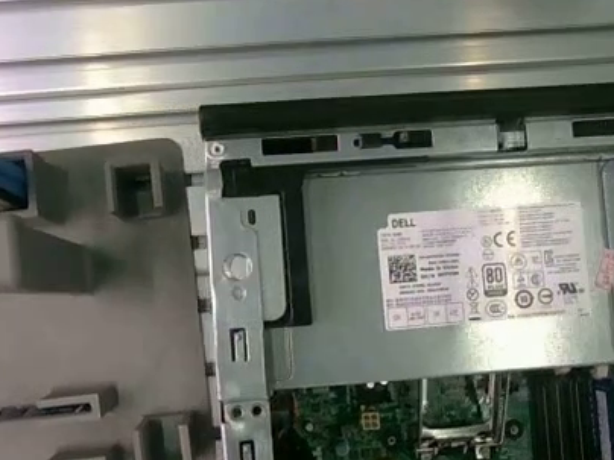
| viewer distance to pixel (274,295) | 8.1 inches |
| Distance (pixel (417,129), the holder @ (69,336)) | 9.7 inches |
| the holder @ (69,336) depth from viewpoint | 13.9 inches |
